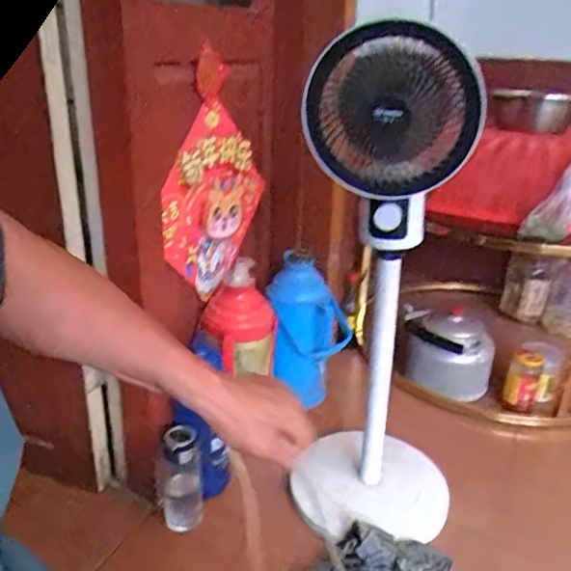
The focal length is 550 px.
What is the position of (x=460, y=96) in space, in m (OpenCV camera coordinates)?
(0.218, -0.235, 0.686)

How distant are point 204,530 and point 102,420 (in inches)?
10.94

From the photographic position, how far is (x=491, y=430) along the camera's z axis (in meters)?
1.261

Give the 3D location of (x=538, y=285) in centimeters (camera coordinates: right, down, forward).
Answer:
(77.5, -0.1, 168.6)

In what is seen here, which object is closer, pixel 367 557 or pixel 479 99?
pixel 479 99

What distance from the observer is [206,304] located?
1.103m

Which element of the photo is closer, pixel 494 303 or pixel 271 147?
pixel 271 147

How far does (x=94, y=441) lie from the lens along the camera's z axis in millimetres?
1000

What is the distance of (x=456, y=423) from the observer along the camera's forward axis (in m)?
1.269

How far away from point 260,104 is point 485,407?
34.65 inches

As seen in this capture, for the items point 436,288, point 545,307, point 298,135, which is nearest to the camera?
point 298,135

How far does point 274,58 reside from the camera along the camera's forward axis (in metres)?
1.169

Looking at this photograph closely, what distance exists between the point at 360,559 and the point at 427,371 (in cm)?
54.7

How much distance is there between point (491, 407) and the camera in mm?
1309

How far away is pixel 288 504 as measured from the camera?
102.3 centimetres

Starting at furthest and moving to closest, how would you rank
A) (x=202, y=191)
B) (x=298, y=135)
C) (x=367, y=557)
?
(x=298, y=135) → (x=202, y=191) → (x=367, y=557)

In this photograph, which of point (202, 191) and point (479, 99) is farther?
point (202, 191)

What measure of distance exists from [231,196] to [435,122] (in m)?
0.512

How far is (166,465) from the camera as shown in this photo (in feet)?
3.136

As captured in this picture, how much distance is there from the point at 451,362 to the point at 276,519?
0.563 metres

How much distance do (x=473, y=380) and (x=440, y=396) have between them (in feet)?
0.287

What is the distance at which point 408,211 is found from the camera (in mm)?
769

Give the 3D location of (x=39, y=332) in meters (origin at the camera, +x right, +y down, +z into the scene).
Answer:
(-0.213, 0.040, 0.476)
